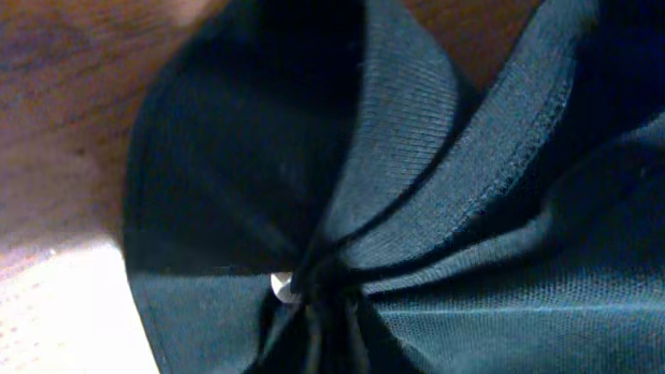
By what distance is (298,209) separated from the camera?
0.326 ft

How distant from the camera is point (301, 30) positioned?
0.279 feet

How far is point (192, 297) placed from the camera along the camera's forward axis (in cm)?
9.8

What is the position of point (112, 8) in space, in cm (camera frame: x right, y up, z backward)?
(-4.1, 3.4, -6.5)

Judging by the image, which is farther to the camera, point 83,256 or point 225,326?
point 225,326

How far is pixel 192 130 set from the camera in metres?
0.08

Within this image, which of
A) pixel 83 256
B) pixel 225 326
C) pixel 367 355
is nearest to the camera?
pixel 367 355

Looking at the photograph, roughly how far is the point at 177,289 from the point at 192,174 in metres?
0.03

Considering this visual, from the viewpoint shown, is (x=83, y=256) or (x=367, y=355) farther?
(x=83, y=256)

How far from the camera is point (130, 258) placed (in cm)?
8.9

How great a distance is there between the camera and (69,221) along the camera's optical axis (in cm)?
7.8

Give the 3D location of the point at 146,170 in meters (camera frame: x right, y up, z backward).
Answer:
(-0.044, 0.004, -0.082)

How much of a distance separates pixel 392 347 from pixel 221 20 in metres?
0.07

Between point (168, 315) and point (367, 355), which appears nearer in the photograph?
point (367, 355)

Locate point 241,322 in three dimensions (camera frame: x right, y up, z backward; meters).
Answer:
(-0.027, -0.041, -0.105)

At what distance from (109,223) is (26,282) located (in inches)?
0.84

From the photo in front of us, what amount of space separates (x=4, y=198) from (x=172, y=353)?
6.0cm

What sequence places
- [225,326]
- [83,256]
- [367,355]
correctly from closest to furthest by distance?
[367,355], [83,256], [225,326]

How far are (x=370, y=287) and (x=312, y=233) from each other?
0.03 metres

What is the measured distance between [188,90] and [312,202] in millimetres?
43

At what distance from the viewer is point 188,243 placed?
0.09 meters

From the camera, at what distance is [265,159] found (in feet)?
0.30

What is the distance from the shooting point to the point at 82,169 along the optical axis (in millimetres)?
75
